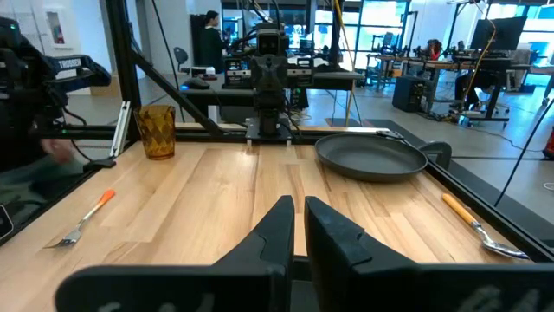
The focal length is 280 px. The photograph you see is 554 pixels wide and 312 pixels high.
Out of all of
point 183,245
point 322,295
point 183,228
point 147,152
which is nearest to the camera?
point 322,295

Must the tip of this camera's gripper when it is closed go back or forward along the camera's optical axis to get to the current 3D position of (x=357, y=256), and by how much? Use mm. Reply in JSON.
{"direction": "back", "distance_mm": 48}

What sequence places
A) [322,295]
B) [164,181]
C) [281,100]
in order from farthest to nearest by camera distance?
[281,100]
[164,181]
[322,295]

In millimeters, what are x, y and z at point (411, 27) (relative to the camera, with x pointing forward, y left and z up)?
(4824, -2388, 2263)

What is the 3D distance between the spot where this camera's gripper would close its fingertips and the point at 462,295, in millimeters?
76

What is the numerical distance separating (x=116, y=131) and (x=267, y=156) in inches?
15.04

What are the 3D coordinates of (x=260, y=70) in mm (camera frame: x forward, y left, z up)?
(572, 28, 178)

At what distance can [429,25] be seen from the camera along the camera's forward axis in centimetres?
475.1

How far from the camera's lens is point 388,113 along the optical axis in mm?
4557

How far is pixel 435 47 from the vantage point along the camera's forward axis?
14.092ft

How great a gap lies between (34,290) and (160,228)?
0.155 meters

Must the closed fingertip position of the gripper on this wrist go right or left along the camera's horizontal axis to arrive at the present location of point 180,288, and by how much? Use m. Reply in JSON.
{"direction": "left", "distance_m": 0.022}

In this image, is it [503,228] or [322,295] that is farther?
[503,228]

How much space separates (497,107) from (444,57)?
3.627ft

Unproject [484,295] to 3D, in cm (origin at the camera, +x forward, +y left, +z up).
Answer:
(3.4, -2.6, -1.7)

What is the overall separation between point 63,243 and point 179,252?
16.7 centimetres

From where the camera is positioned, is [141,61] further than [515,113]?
No

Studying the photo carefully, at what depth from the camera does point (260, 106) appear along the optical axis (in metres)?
0.749

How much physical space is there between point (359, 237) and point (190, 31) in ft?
18.687

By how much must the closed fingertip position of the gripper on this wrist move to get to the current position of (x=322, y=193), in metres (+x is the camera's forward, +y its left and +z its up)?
(0.431, -0.082, -0.050)

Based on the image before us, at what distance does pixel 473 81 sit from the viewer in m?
3.957

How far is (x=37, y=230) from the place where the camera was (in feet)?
1.350

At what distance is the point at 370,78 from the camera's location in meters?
5.331

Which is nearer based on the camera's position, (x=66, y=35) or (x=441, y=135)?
(x=441, y=135)

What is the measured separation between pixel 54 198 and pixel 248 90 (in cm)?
82.1

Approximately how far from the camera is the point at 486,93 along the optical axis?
4047 mm

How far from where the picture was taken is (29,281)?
1.074ft
